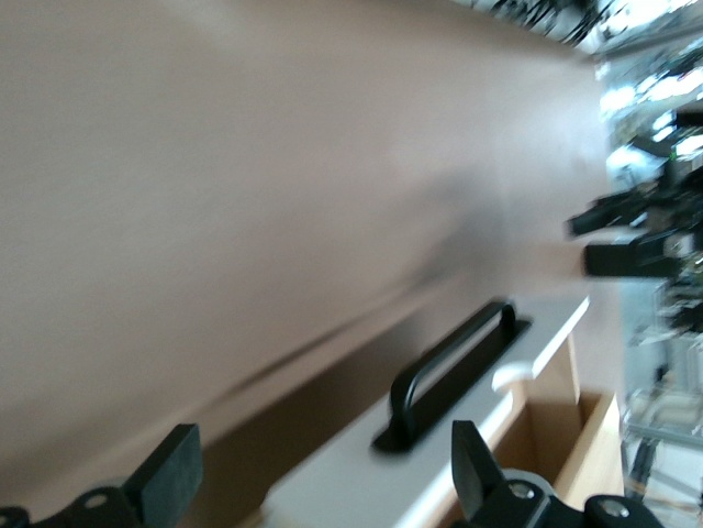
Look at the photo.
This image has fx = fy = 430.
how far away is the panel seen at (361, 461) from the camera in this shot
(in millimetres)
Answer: Around 247 millimetres.
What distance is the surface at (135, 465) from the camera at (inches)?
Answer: Around 11.3 inches.
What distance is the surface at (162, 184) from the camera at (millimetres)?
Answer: Around 298 millimetres.
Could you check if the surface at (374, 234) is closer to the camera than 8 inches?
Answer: Nope.
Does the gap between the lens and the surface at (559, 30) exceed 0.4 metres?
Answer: Yep.
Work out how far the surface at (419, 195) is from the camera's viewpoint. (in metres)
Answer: Around 0.532 metres.
